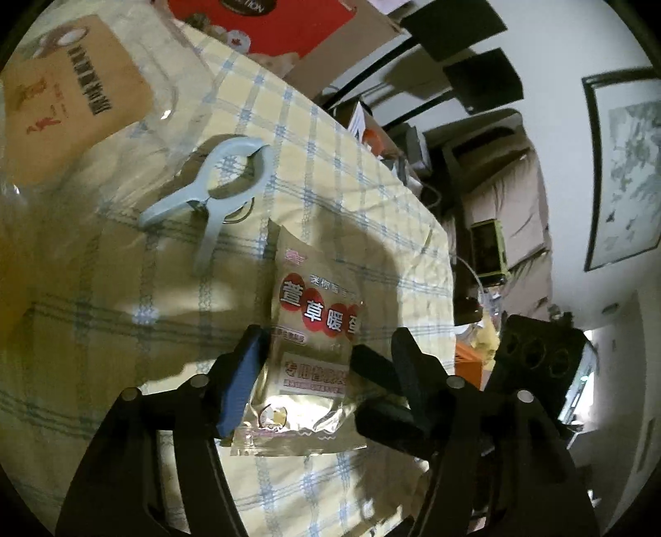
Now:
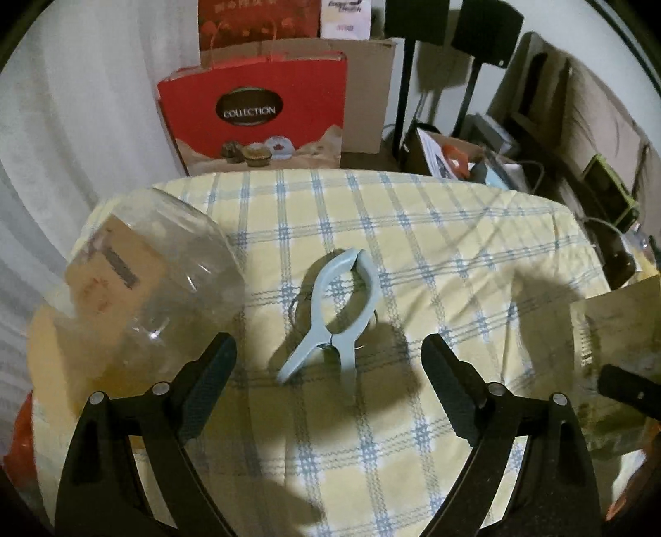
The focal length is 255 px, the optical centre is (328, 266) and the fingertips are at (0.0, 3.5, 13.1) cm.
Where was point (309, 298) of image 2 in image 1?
[202, 159]
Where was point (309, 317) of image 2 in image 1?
[194, 174]
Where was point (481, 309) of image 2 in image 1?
[343, 253]
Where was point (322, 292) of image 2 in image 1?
[215, 161]
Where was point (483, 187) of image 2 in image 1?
[387, 171]
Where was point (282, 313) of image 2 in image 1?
[171, 161]
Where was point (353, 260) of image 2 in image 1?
[255, 149]
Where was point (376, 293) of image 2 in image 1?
[260, 186]
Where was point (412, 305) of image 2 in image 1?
[285, 214]
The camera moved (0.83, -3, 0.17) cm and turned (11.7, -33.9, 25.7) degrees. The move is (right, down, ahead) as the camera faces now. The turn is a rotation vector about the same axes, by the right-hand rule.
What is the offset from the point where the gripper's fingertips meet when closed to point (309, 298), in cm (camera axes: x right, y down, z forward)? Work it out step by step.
Same point in image 1: (202, 159)
Lens distortion: too large to triangulate
Depth ≈ 14.4 cm
Right of the camera = (x − centre x) × depth / focal length = (309 − 328) × 14.4 / 255 = -1.1 cm
Down from the camera = (y − centre y) × depth / focal length = (298 − 266) × 14.4 / 255 = 1.8 cm
From the fingertips = (right, down, depth) − fingertips = (-1.1, 1.8, 14.4) − (0.0, 3.5, 13.1) = (-1.1, -1.7, 1.3) cm
If I closed now, would that point be between the fingertips? no
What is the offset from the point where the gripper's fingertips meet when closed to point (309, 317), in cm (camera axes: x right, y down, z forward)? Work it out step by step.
Same point in image 1: (194, 174)
Lens distortion: large, but it mostly cancels out here
Without the rotation = (194, 174) rotated by (-11.7, 33.9, -25.7) degrees = (342, 262)
Parallax in y = 262 − 317 = -55 px
Pixels from centre = 262 − 266 = -4 px
Depth = (focal length × move down − pixels from centre × move ahead) / parallax = (255 × (-3) − (-4) × 0.17) / (-55) = (-765 − (-0.68)) / (-55) = -764.32 / (-55) = 13.9 cm
Right of the camera = (x − centre x) × depth / focal length = (309 − 328) × 13.9 / 255 = -1.0 cm
Down from the camera = (y − centre y) × depth / focal length = (317 − 266) × 13.9 / 255 = 2.8 cm
From the fingertips = (right, down, depth) − fingertips = (-1.0, 2.8, 13.9) − (0.0, 3.5, 13.1) = (-1.0, -0.7, 0.8) cm
If I closed now, would that point be between the fingertips? maybe
